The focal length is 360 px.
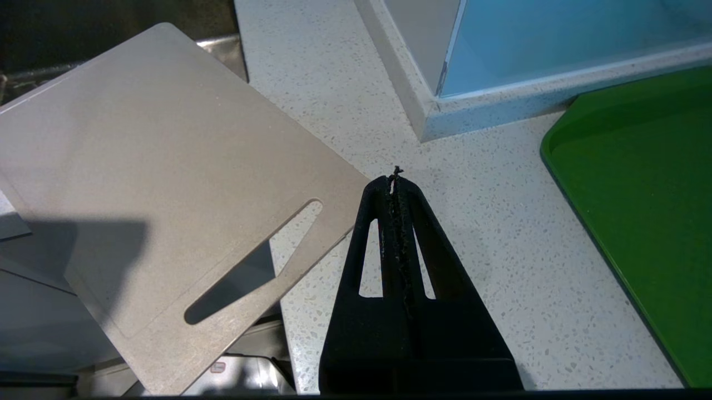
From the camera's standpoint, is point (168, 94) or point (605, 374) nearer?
point (605, 374)

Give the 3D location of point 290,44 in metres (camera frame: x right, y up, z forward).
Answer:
(-0.079, 0.190, 0.432)

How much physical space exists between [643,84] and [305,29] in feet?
1.24

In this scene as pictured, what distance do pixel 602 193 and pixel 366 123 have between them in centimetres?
23.5

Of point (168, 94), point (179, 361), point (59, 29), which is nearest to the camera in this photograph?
point (179, 361)

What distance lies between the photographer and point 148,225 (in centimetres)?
31.5

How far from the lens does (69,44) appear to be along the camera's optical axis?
2.185 ft

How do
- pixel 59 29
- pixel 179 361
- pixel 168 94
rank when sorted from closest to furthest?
pixel 179 361
pixel 168 94
pixel 59 29

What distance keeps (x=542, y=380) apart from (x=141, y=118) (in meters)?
0.44

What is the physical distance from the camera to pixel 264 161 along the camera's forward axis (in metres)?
0.35

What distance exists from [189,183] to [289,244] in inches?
4.53

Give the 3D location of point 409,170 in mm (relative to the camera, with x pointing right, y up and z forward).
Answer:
(51, 30, 348)

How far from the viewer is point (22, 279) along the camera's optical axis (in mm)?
467

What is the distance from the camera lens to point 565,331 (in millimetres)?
280

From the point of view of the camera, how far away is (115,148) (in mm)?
353

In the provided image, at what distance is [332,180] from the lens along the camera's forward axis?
33.8 cm

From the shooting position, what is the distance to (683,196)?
0.33m

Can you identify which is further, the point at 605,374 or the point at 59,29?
the point at 59,29

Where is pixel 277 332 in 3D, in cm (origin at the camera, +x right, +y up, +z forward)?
(-21.8, -36.2, 99.7)

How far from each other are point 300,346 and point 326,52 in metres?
0.33

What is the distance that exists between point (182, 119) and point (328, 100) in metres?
0.15

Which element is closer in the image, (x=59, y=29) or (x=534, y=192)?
(x=534, y=192)

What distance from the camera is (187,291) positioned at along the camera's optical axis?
0.29 meters
